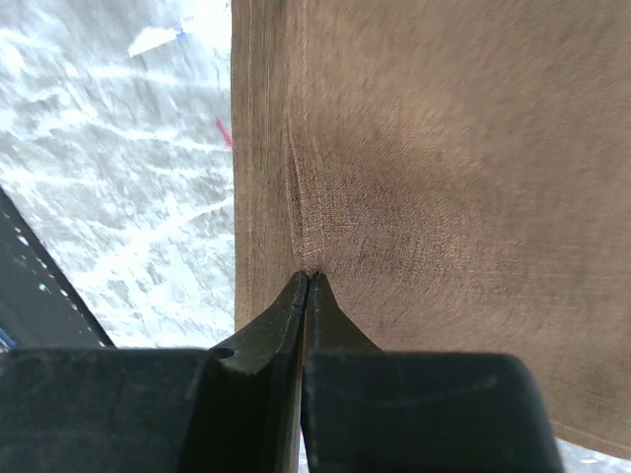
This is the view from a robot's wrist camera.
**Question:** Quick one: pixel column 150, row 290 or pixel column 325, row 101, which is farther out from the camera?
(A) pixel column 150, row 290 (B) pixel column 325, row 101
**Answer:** A

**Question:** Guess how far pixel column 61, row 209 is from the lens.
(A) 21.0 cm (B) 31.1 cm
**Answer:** A

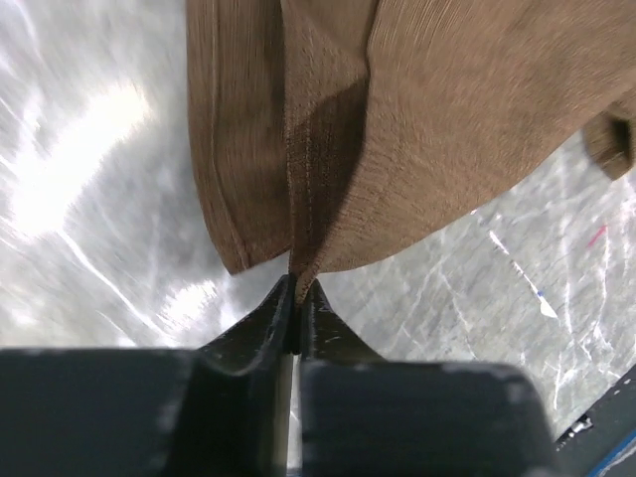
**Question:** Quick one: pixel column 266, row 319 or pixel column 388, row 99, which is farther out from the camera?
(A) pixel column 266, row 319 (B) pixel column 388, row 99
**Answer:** B

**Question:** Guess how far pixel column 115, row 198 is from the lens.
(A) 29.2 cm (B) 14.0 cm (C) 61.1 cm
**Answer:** B

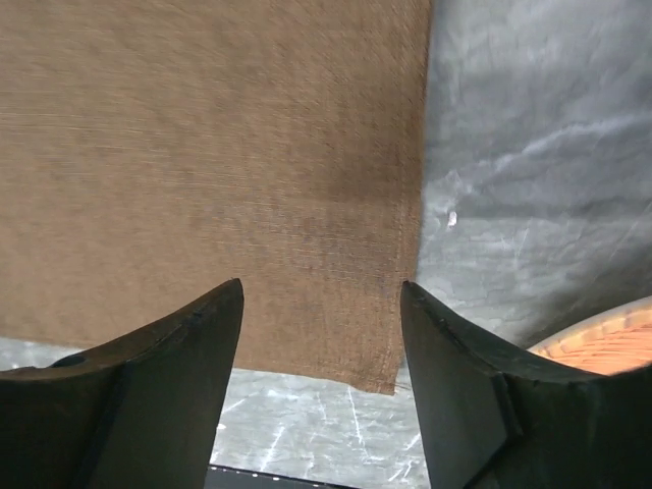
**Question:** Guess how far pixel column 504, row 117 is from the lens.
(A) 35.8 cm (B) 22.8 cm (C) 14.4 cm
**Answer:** C

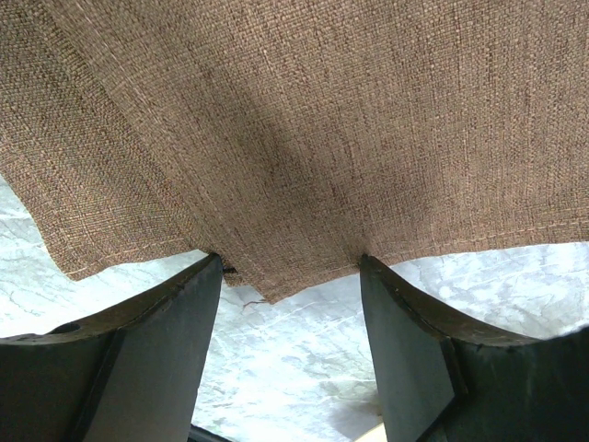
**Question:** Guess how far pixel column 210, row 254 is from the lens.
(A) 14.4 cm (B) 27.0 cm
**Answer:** A

